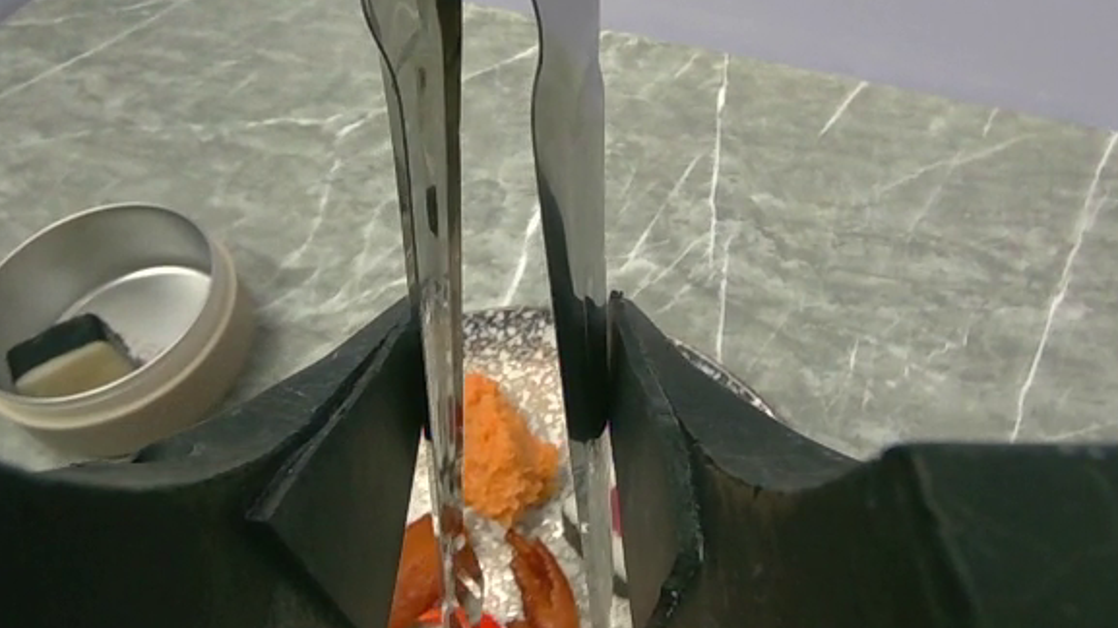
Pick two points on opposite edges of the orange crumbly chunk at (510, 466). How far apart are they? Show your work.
Actual size ≈ 4.9 cm
Edges: (510, 402), (510, 524)
Size in the image = 524 - 402 = 122 px
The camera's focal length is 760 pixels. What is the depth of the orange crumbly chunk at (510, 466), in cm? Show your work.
Distance = focal length · actual size / size in the image = 760 · 4.9 / 122 = 30.5 cm
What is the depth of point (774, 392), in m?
0.358
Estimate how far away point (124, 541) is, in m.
0.047
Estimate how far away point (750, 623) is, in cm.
5.5
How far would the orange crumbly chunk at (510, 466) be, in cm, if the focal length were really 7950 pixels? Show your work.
Distance = focal length · actual size / size in the image = 7950 · 4.9 / 122 = 319.3 cm
